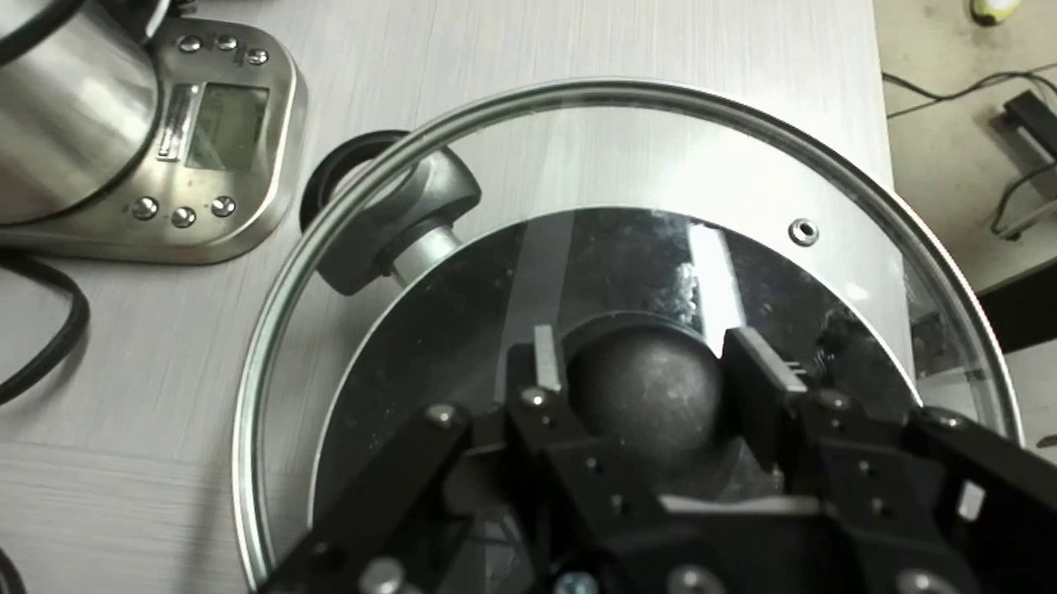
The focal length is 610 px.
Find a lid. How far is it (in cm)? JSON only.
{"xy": [589, 200], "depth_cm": 23.2}
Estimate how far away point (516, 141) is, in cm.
23.8
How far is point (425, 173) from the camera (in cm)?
23.4
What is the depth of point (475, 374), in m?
0.214
